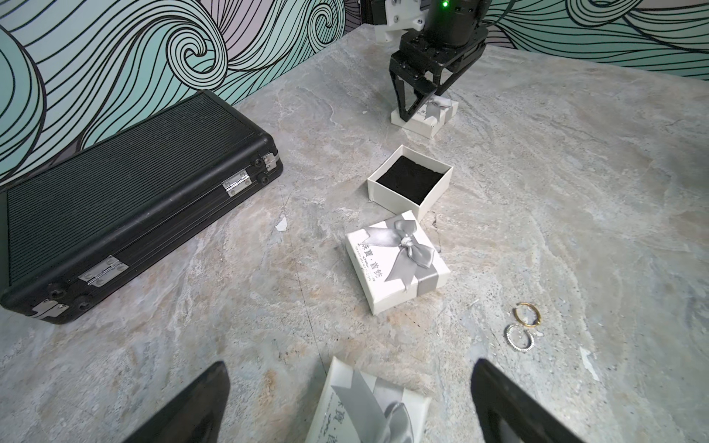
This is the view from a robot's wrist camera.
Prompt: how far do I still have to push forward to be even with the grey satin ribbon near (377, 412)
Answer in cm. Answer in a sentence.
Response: The remaining forward travel before the fingers are even with the grey satin ribbon near (377, 412) is 3.2 cm.

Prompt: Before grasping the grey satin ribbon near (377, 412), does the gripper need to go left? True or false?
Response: False.

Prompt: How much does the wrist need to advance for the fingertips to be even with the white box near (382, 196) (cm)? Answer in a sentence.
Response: The axial distance from the jaws to the white box near (382, 196) is 22.1 cm.

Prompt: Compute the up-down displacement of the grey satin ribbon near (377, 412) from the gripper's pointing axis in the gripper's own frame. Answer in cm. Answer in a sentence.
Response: The gripper-frame vertical offset from the gripper line to the grey satin ribbon near (377, 412) comes out to 8.9 cm down.

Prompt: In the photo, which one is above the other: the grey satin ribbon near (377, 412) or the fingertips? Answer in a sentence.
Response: The fingertips appear above the grey satin ribbon near (377, 412) in the photo.

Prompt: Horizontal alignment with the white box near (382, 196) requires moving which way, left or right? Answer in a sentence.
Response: To bring the tool in line with the white box near (382, 196), nudge it right.

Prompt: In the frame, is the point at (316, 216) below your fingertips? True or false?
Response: False.

